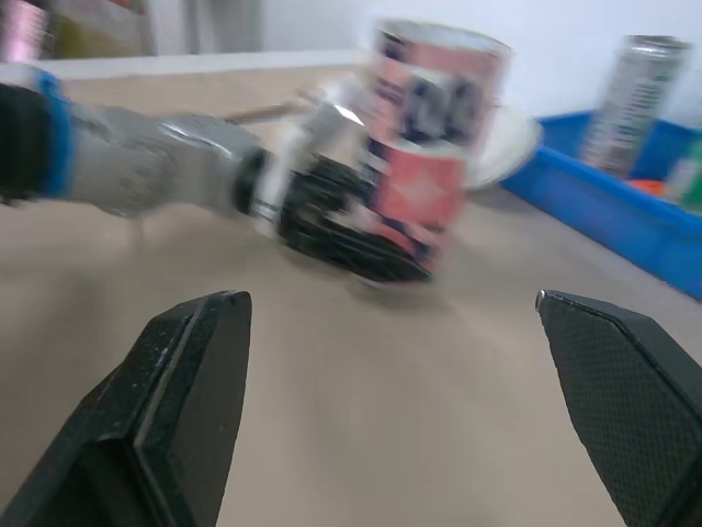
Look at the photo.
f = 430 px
Compute the depth of the spot at pixel (135, 208) in camera coordinates. Roughly is fine. -> The spot at pixel (135, 208) sits about 10 inches away.
distance from the spot at pixel (135, 208) to the spot at pixel (32, 99)? Roughly is fine. -> Somewhere around 3 inches.
Let me know the depth of the spot at pixel (387, 275). Roughly is fine. -> Somewhere near 11 inches.
Camera-wise, the spot at pixel (368, 251) or the spot at pixel (645, 453), which is closer? -> Should be the spot at pixel (645, 453).
Need the farther of the spot at pixel (214, 305) and the spot at pixel (32, 99) from the camera. -> The spot at pixel (32, 99) lies farther out.
How far into the scene is the spot at pixel (598, 187), counting from the camera? Roughly is fine. -> It's 14 inches away.
Distance between the spot at pixel (645, 453) and the spot at pixel (368, 251) please
Roughly is fine. -> It's about 8 inches.
